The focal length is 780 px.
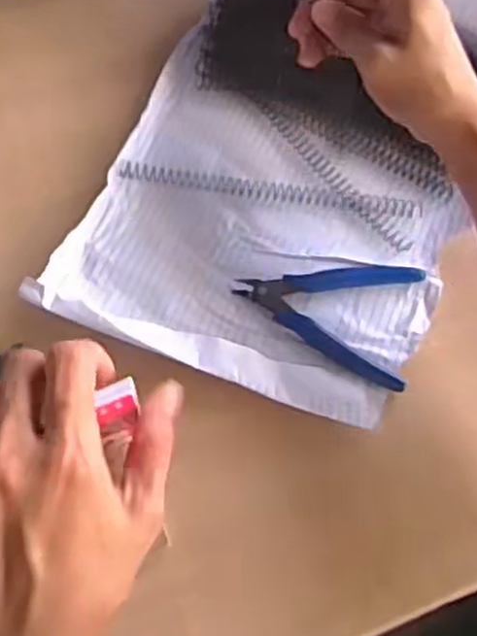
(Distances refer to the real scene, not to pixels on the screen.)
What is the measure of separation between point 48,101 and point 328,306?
0.261 m

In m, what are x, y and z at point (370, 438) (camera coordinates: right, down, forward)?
(0.082, 0.074, 0.486)

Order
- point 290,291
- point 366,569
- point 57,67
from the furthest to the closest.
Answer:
point 57,67 → point 290,291 → point 366,569

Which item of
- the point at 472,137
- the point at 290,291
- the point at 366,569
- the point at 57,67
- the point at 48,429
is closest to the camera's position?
the point at 48,429

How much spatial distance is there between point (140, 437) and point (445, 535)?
0.771ft

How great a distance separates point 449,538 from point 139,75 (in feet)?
1.284

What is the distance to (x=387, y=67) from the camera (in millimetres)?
412

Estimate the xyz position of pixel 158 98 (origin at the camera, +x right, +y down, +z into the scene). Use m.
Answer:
(-0.058, -0.159, 0.558)

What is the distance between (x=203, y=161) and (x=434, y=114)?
186 mm

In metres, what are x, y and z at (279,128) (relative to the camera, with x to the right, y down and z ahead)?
(0.030, -0.138, 0.564)

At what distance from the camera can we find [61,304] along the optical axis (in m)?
0.455

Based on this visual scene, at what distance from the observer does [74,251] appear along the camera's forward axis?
1.634 feet

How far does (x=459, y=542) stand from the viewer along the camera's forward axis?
1.557ft

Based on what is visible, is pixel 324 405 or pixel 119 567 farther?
pixel 324 405

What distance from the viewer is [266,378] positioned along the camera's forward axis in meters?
0.476

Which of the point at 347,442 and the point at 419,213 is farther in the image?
the point at 419,213

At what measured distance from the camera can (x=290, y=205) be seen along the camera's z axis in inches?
21.39

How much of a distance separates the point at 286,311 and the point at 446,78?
0.583 ft

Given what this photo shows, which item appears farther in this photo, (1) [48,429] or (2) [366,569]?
(2) [366,569]

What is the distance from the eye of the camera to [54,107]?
57.4 cm

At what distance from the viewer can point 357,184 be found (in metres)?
0.547

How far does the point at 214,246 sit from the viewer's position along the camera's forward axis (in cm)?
52.8

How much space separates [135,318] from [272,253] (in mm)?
108
